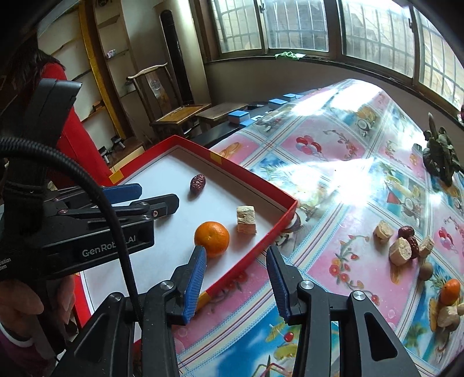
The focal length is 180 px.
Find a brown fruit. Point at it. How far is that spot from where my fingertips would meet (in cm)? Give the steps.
Where the fingertips would meet: at (234, 255), depth ≈ 12.9 cm
Brown fruit: at (199, 181), depth ≈ 22.7 cm
Forward = object depth - fingertip depth = 22.7 - 12.9 = 9.8 cm
Right of the fingertips ≈ -4.6 cm
Down from the fingertips ≈ -6.9 cm
Straight-line distance = √(forward² + right² + down²) = √(9.8² + (-4.6)² + (-6.9)²) = 12.8 cm
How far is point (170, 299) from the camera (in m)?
0.070
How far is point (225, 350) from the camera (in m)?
0.119
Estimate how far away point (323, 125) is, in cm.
28.1
